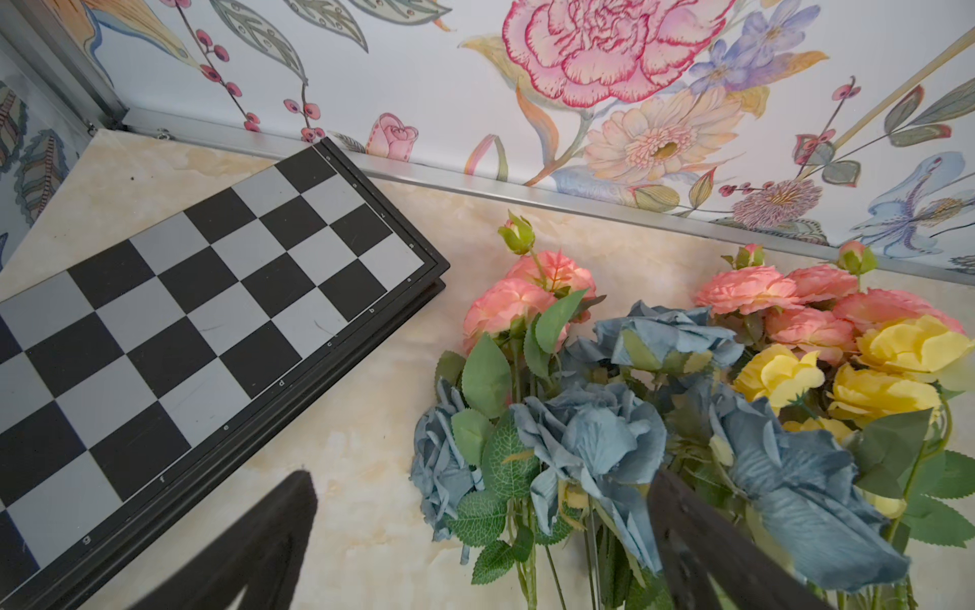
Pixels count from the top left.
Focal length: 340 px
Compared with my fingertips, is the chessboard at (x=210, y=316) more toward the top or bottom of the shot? top
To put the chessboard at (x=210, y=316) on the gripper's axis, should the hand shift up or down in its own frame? down
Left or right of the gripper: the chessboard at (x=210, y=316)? left
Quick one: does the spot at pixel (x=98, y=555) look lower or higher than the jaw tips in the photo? lower
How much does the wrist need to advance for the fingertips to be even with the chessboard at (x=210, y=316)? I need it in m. 0.133
